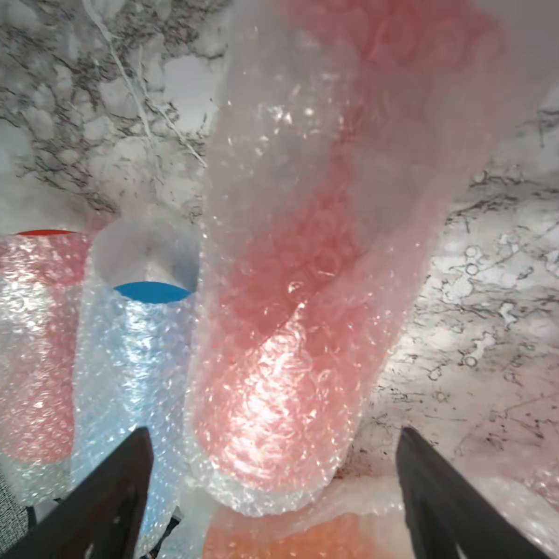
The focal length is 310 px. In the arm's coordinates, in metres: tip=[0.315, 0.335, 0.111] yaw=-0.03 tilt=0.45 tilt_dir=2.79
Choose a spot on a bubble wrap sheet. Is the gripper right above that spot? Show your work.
Bubble wrap sheet: pixel (37, 264)
Going straight down, the gripper lands at: (321, 369)
Offset right in the picture ≈ -0.183 m
Offset up in the picture ≈ 0.020 m
Picture right, in the arm's axes = (cos(yaw), sin(yaw)) = (cos(-0.03), sin(-0.03)) = (1.000, -0.030)
Picture up, in the arm's axes = (-sin(yaw), cos(yaw)) = (0.030, 1.000)
Move = offset right * picture right + offset up * picture up = -0.183 * (1.000, -0.030) + 0.020 * (0.030, 1.000) = (-0.182, 0.025) m
Target = tip + move = (0.315, 0.335) + (-0.182, 0.025) = (0.133, 0.360) m
Length of the move = sqrt((-0.182)^2 + 0.025^2) = 0.184 m
Lined up (within 0.02 m)? 0.184 >= 0.02, so no
